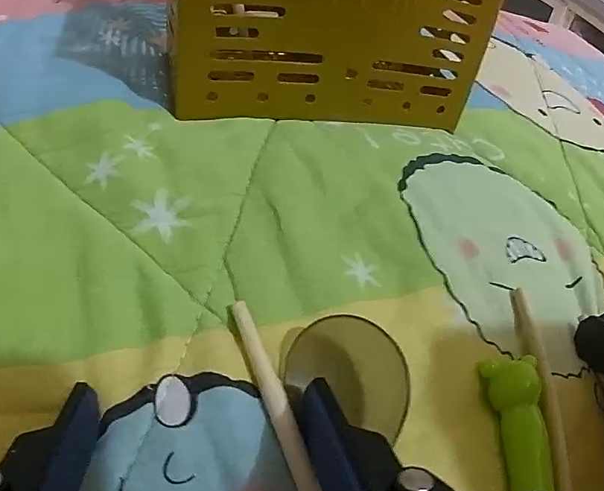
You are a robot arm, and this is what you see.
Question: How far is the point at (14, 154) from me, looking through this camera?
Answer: 6.1 in

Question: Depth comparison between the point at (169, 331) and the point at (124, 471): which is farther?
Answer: the point at (169, 331)

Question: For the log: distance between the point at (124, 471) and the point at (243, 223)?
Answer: 3.5 in

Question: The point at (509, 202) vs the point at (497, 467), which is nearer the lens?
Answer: the point at (497, 467)

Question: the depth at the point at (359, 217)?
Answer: 6.7 in

